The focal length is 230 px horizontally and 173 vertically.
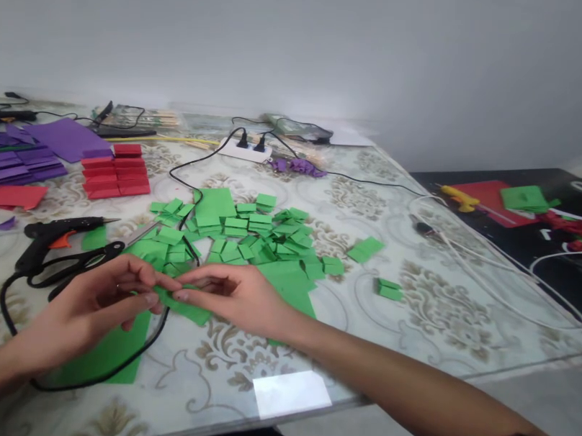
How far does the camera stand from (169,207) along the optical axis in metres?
0.357

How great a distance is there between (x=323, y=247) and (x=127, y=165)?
0.422 meters

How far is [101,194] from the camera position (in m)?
0.324

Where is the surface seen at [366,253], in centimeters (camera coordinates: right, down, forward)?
(12.7, 8.3, 48.1)

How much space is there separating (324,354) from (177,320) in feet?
0.556

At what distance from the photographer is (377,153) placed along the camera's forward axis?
2.637 ft

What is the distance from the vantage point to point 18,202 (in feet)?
0.819

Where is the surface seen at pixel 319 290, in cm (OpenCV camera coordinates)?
(3.7, 14.6, 38.5)

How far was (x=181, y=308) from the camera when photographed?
240 mm

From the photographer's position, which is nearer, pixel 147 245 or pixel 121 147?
pixel 147 245

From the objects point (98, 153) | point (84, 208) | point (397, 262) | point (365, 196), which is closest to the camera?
point (84, 208)

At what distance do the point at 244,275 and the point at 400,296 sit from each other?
0.977 ft

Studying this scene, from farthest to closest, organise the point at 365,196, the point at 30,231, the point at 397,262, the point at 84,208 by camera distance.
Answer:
1. the point at 365,196
2. the point at 397,262
3. the point at 84,208
4. the point at 30,231

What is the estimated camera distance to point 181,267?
305 millimetres

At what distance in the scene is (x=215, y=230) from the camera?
36.8 centimetres

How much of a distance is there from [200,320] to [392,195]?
0.578 metres

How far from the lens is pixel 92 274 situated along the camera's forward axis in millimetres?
170

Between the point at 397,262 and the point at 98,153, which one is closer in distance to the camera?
the point at 98,153

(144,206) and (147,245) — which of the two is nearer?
(147,245)

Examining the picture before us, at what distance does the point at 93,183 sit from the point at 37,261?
180 millimetres

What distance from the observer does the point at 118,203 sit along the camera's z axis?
1.106 ft

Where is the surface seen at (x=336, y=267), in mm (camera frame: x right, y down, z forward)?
(68, 108, 423)

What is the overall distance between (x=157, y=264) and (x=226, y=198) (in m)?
0.207
